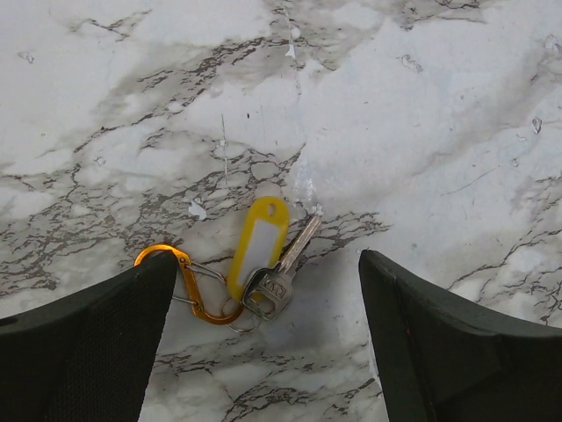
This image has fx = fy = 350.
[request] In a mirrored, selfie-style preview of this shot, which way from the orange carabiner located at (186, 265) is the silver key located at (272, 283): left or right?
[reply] Left.
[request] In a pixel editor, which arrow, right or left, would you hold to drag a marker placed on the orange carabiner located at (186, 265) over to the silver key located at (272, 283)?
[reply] Right.
